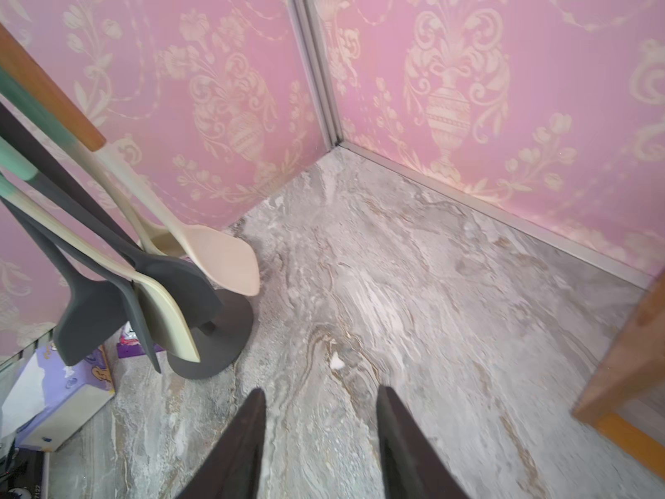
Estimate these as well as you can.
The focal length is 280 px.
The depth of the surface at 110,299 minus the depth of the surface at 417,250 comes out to -14.8 cm.
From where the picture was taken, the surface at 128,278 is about 27.6 cm away.
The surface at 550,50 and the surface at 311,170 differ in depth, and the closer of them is the surface at 550,50.
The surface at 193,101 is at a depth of 50.9 cm.
